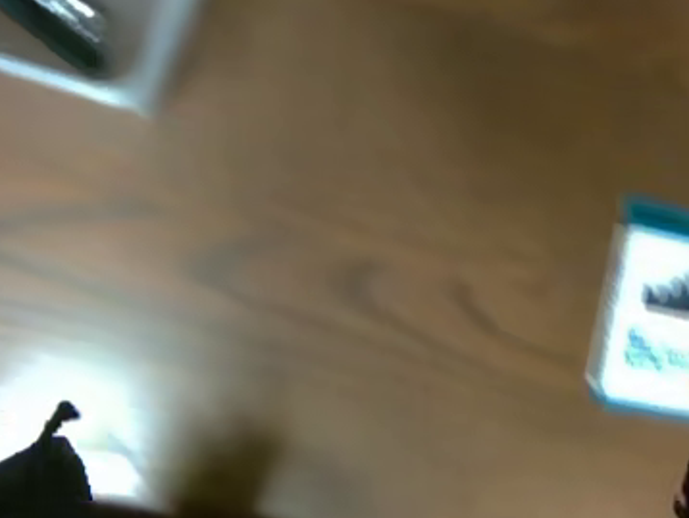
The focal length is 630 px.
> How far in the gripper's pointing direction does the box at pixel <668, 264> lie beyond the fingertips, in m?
0.330
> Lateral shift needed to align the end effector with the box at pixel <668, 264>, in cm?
right by 20.3
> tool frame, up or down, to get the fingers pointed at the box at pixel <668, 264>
down
